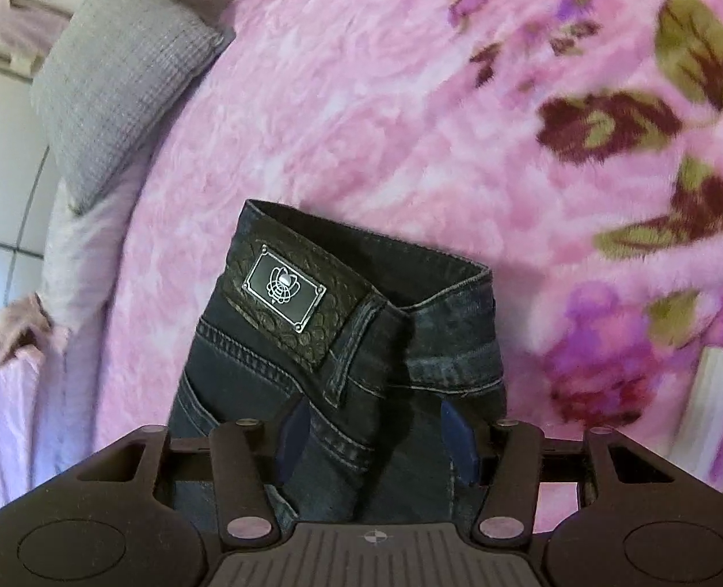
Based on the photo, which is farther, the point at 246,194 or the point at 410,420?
the point at 246,194

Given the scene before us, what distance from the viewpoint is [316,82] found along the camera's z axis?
1.140 feet

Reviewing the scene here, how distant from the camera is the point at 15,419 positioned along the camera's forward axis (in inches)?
21.78

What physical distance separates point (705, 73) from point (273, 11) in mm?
534

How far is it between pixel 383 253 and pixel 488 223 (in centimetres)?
5.5

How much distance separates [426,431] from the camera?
17.2 centimetres

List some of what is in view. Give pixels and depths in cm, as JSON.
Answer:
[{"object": "grey cushion", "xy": [117, 75], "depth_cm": 57.4}, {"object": "blanket", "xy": [376, 105], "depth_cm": 27.5}, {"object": "jeans", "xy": [271, 363], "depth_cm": 23.6}]

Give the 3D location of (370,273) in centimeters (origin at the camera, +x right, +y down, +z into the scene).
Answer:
(0.5, -1.0, 21.9)

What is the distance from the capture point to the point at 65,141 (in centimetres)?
61.9

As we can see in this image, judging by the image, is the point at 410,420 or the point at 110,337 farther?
the point at 110,337

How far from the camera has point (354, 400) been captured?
196 millimetres

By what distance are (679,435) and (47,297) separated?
916 mm

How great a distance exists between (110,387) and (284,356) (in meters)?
0.564

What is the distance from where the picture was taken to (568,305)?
154mm

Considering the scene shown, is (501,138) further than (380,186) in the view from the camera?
No

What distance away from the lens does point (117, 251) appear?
2.300 feet

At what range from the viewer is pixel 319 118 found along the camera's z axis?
32.8cm

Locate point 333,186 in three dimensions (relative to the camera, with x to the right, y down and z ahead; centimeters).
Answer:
(-1.9, -7.4, 28.9)
